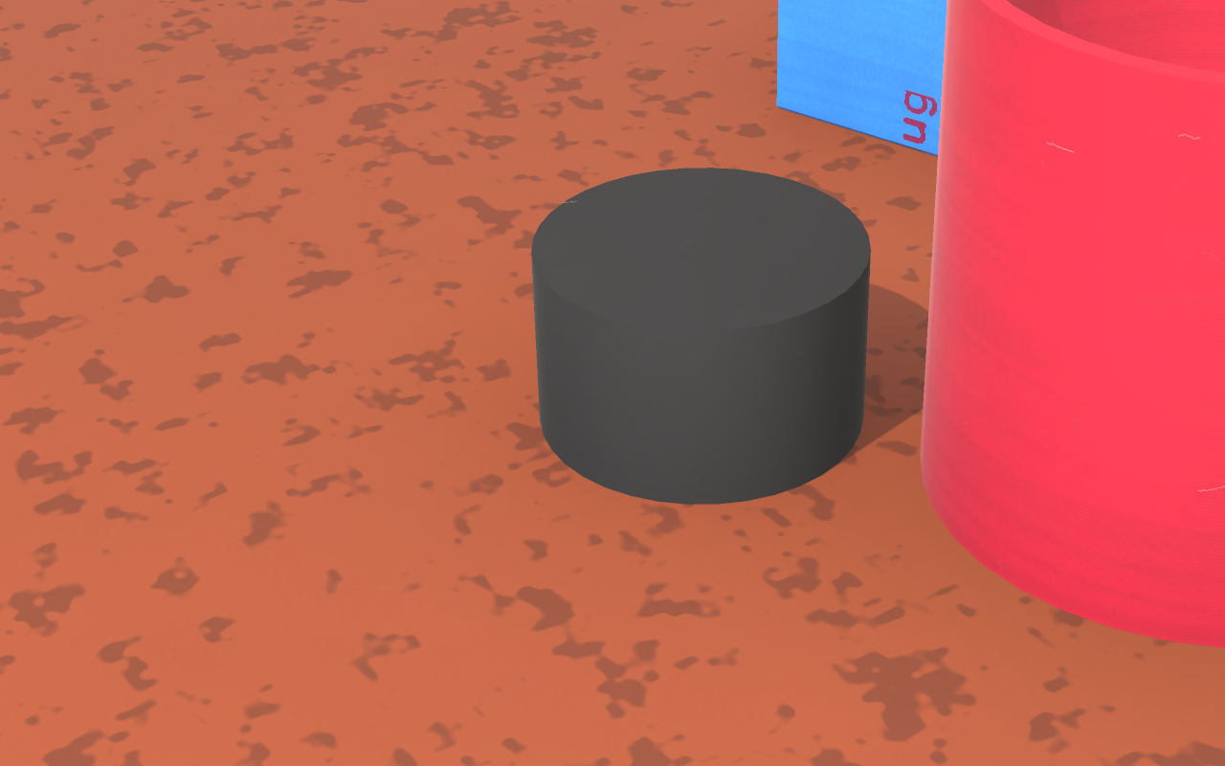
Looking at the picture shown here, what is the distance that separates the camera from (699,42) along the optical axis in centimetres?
46.3

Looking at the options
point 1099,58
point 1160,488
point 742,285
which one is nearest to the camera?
point 1099,58

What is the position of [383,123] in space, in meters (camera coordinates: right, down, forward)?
(-0.045, -0.051, 0.434)

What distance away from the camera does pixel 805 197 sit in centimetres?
33.9

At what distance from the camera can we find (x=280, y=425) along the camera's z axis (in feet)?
1.124

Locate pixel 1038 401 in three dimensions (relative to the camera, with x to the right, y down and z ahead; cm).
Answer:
(5.5, 0.2, 28.6)

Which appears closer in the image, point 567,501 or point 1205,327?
point 1205,327

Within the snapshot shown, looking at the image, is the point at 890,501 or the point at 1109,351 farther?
the point at 890,501

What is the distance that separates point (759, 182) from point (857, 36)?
8.1cm

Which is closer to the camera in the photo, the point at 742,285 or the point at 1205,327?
the point at 1205,327

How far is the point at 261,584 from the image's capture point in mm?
308

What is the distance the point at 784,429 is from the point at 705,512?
17mm

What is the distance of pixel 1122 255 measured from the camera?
0.268m

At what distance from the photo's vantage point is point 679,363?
1.015 ft

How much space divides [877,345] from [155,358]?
0.387ft

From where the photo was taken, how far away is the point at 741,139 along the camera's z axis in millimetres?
424

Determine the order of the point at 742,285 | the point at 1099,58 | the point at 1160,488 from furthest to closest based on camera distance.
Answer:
the point at 742,285
the point at 1160,488
the point at 1099,58

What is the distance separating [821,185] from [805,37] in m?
0.033

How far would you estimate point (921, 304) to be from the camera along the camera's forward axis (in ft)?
1.212

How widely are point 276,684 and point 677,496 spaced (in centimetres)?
6.7

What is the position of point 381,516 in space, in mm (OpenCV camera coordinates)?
(-34, 19, 321)

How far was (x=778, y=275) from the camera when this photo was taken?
12.55 inches

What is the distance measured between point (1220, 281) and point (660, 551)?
0.295ft
